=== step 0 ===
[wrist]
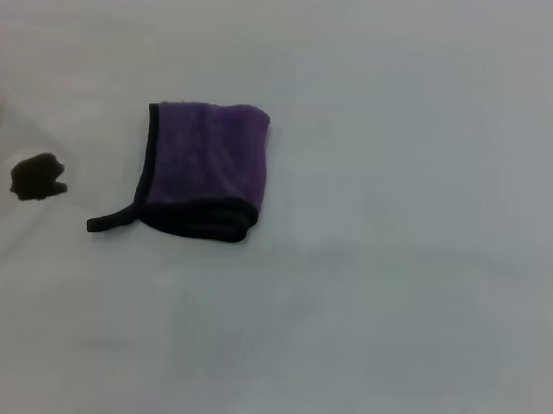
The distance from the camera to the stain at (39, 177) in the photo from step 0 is 0.587 meters.
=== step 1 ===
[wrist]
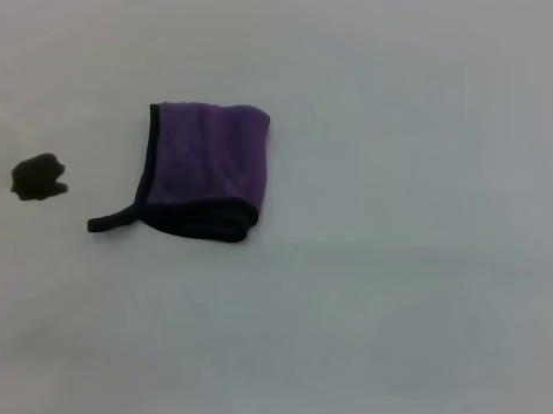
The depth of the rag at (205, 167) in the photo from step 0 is 0.560 meters.
